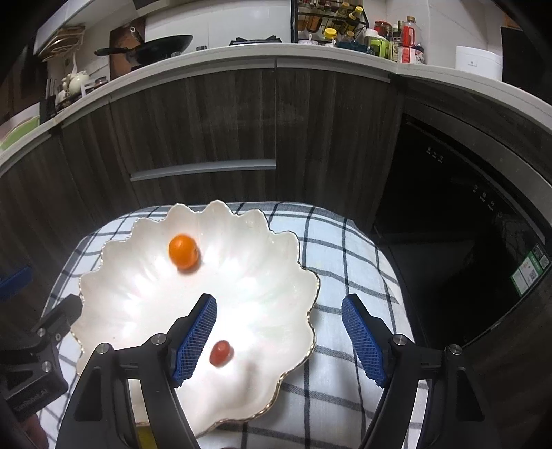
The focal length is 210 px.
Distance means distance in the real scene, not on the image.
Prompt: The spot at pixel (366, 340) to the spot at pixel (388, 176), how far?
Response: about 28.6 in

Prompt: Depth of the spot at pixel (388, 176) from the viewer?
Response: about 26.0 in

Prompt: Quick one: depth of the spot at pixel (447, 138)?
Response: about 13.2 in

